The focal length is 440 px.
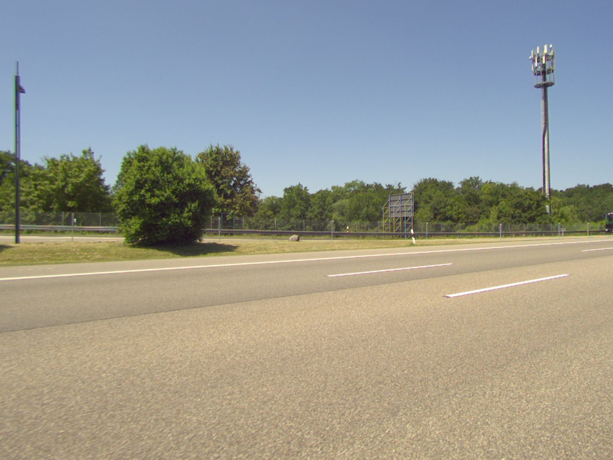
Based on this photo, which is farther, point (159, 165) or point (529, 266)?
point (159, 165)

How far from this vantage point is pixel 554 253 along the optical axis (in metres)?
19.9

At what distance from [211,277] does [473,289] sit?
622cm

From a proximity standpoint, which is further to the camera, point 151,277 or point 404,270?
point 404,270

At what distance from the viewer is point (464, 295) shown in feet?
28.6

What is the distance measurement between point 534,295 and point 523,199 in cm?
5992

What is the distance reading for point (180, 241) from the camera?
81.9 feet

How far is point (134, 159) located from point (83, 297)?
17097mm

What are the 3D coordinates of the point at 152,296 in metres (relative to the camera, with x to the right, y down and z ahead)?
(-2.89, 1.20, 8.38)

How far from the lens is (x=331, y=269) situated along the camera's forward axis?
13.0 meters

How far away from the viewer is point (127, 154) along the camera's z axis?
24.2 m

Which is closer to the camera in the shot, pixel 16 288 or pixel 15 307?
pixel 15 307

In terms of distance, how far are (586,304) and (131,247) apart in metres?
20.6

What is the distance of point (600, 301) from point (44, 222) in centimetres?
4358

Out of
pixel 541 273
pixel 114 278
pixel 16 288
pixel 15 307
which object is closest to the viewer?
pixel 15 307

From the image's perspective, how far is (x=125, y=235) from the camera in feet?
74.5

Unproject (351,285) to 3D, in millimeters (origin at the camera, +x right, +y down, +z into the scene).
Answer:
(1004, 1201, 9929)

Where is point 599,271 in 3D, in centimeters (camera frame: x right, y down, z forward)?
(875, 120, 1292)

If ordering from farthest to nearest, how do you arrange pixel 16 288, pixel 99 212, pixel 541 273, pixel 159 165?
1. pixel 99 212
2. pixel 159 165
3. pixel 541 273
4. pixel 16 288

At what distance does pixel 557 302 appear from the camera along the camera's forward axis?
317 inches

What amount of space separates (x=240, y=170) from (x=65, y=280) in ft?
117

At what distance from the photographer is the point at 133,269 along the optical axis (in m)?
12.6

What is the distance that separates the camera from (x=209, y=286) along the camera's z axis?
9.64 metres
